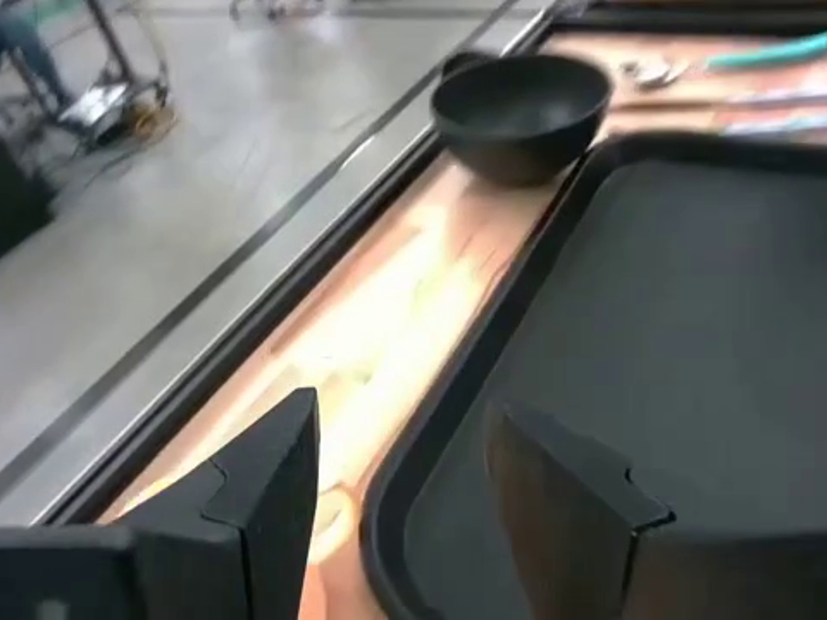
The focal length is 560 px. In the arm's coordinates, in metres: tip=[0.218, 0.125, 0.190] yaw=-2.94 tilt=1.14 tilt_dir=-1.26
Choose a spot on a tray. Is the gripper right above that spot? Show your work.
Tray: at (696, 300)
Spot straight below the gripper: below the picture
Offset right in the picture ≈ 0.177 m
Offset up in the picture ≈ 0.208 m
Picture right, in the arm's axes = (cos(yaw), sin(yaw)) = (cos(-2.94), sin(-2.94)) = (-0.980, -0.200)
Picture up, in the arm's axes = (-sin(yaw), cos(yaw)) = (0.200, -0.980)
Move = offset right · picture right + offset up · picture up = 0.177 · (-0.980, -0.200) + 0.208 · (0.200, -0.980) = (-0.132, -0.239) m
Target = tip + move = (0.218, 0.125) + (-0.132, -0.239) = (0.086, -0.114) m
Distance to move = √((-0.132)² + (-0.239)²) = 0.273 m
Lined up (within 0.02 m)? 0.273 ≥ 0.02, so no
